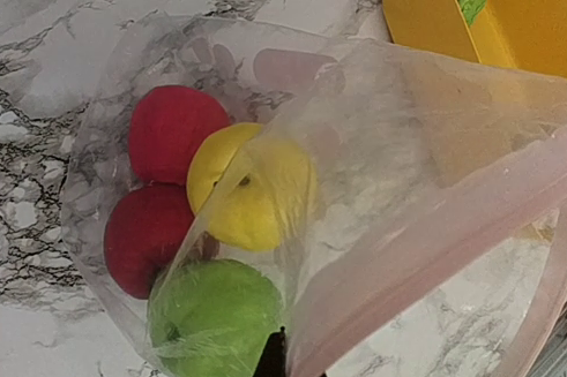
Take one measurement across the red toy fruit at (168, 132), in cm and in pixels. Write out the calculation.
Real span ≈ 7.2 cm
Edge pixels: (137, 175), (200, 91)
Apparent span = √((200 − 137)² + (175 − 91)²) = 105 px
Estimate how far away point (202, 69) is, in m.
0.322
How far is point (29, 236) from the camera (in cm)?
25.8
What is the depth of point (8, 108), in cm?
26.7
